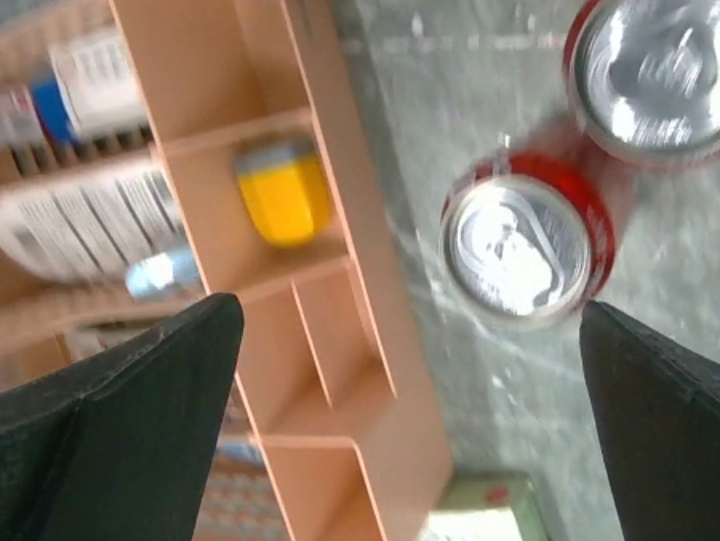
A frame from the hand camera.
distance camera to the spot at (236, 248): 34.3 cm
farthest of the spot at (456, 280) and the spot at (600, 479): The spot at (600, 479)
greater camera distance (the spot at (327, 448), the spot at (701, 228)): The spot at (327, 448)
